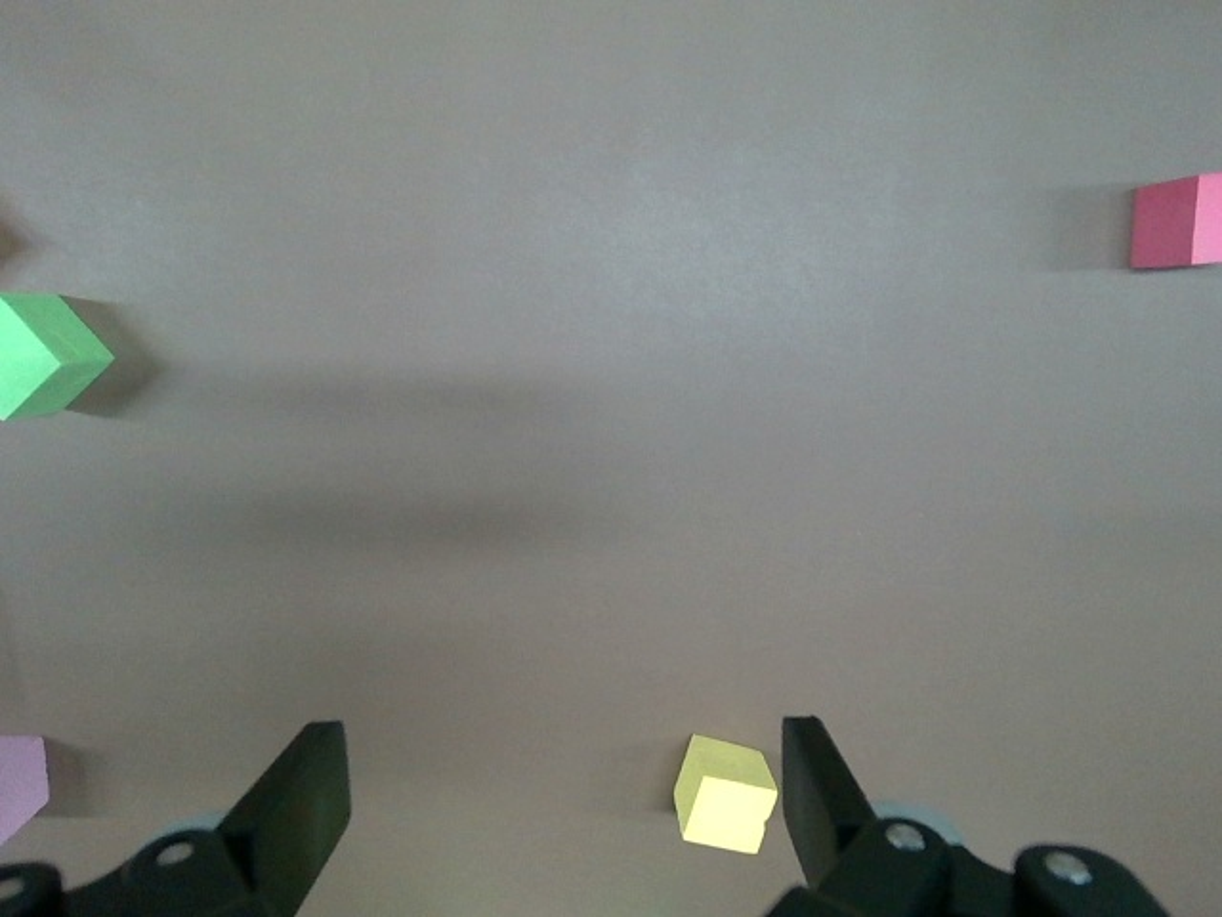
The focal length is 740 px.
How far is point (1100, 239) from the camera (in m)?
0.554
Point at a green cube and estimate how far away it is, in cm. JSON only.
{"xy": [52, 354], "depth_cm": 48.5}
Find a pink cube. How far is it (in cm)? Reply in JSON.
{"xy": [1177, 214], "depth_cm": 51.4}
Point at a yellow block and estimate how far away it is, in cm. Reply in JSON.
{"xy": [728, 788], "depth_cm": 57.1}
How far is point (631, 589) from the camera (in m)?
0.596
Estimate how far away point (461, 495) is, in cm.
57.5
